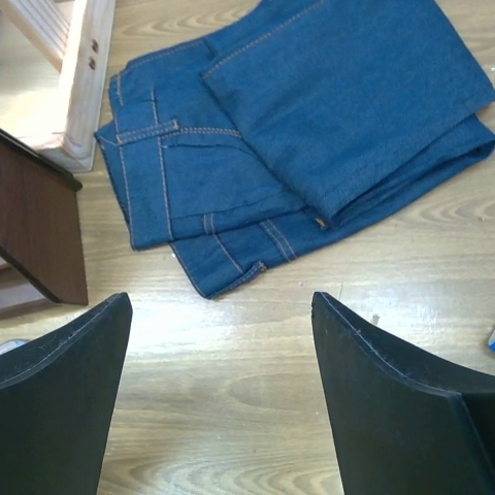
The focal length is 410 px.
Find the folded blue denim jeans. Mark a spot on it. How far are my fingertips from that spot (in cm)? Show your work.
Where the fingertips would meet: at (219, 303), depth ≈ 14.9 cm
Folded blue denim jeans: at (316, 124), depth ≈ 35.2 cm
Ahead = object depth - fingertip depth = 35.2 - 14.9 = 20.3 cm
Right of the fingertips ≈ 7.6 cm
Down from the fingertips ≈ -12.9 cm
Straight-line distance = sqrt(ahead^2 + right^2 + down^2) = sqrt(20.3^2 + 7.6^2 + (-12.9)^2) = 25.2 cm
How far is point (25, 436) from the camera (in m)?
0.077
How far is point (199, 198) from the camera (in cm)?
36.8
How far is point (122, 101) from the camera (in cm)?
42.0
